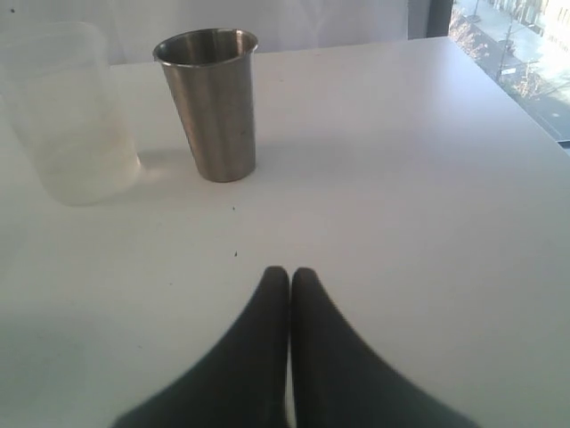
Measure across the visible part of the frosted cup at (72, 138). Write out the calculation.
Actual span ~ 15.8 cm
Edges: (40, 26), (91, 202)
Span in the image = sqrt((91 - 40)**2 + (202 - 26)**2) = 183 px
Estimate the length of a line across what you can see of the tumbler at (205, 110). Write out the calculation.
Actual span ~ 14.1 cm
Edges: (205, 28), (205, 178)
Span in the image = 178 - 28 = 150 px
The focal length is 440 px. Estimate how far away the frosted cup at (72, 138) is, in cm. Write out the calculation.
Distance = focal length * actual span / span in the image = 440 * 15.8 / 183 = 38.0 cm
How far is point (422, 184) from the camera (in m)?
0.40
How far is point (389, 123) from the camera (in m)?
0.50
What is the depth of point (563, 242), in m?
0.33
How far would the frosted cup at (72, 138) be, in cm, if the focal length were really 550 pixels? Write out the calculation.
Distance = focal length * actual span / span in the image = 550 * 15.8 / 183 = 47.5 cm
